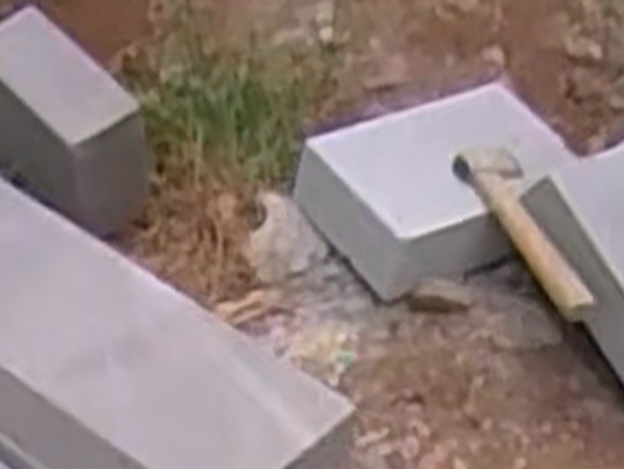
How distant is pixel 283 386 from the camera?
4.586 ft

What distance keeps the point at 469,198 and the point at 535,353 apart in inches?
7.68

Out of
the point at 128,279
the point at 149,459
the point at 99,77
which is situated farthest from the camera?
the point at 99,77

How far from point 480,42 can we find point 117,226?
1.947ft

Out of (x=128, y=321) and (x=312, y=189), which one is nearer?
(x=128, y=321)

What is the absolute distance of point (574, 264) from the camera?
1.687 metres

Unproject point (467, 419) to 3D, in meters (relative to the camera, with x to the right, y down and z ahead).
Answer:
(0.174, 0.208, 1.709)

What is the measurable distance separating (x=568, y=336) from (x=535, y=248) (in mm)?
110

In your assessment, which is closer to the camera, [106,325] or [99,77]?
[106,325]

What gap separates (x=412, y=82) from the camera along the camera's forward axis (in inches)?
83.87

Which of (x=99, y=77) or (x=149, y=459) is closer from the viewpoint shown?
(x=149, y=459)

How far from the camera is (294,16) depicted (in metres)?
2.172

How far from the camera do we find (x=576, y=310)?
1.696m

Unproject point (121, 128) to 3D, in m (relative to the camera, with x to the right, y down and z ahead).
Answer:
(-0.217, -0.121, 1.715)

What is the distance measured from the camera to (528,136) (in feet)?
5.929

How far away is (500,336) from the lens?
68.70 inches

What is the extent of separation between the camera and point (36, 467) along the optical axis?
1.394m

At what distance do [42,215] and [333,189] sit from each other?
1.224ft

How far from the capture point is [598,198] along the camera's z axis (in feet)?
5.723

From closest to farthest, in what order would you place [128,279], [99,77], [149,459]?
[149,459] < [128,279] < [99,77]

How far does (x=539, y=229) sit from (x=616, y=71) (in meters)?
0.476

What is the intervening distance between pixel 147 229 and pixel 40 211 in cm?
18.5

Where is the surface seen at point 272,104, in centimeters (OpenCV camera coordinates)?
(-4.9, -16.2, 188.6)
